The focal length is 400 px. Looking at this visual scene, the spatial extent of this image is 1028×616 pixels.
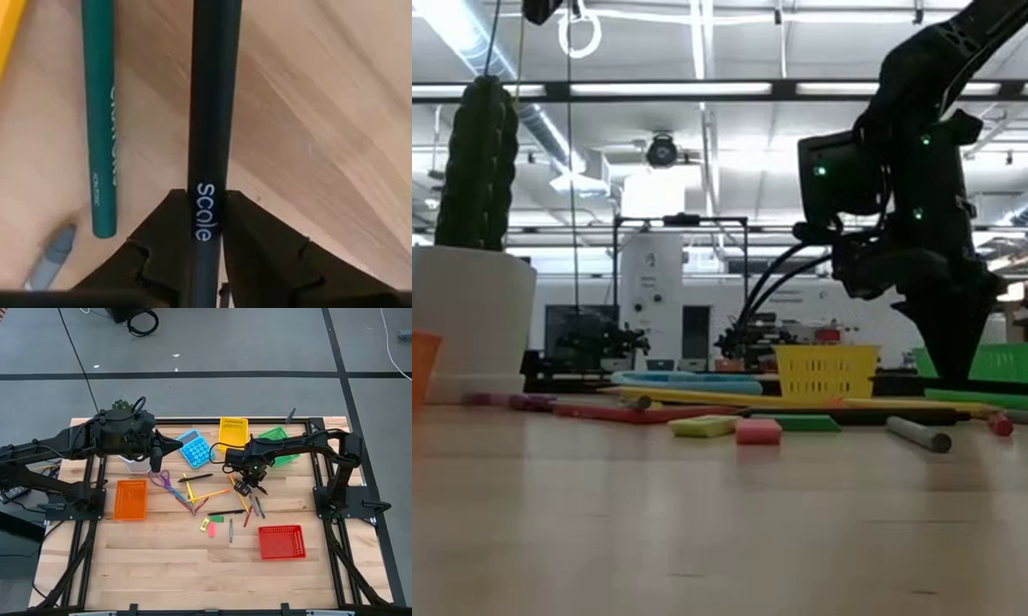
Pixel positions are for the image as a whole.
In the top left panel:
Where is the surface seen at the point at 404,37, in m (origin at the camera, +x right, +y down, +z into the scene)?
(0.054, -0.032, 0.115)

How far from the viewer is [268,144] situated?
0.410ft

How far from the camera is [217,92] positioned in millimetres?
88

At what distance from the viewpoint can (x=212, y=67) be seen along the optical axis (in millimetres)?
85

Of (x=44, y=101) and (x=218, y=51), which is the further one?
(x=44, y=101)

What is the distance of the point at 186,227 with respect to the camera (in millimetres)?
83

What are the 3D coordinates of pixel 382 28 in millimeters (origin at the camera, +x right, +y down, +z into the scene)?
(48, -34, 113)

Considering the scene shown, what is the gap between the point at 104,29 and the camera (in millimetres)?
99

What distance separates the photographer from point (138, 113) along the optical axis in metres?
0.116

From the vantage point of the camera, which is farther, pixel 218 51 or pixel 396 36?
pixel 396 36

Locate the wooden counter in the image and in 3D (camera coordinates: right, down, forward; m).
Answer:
(373, 97), at (0.049, -0.017, 0.122)

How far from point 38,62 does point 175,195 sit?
0.171ft

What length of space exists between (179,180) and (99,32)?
5.2cm

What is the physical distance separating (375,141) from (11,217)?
4.63 inches

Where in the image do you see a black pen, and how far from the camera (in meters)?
[214,72], 0.086 meters

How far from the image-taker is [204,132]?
92 millimetres

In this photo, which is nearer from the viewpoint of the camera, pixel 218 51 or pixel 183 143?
pixel 218 51

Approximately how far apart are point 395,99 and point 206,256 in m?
0.072

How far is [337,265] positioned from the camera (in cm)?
7.0

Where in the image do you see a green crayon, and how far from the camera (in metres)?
(101, 84), 0.105 metres
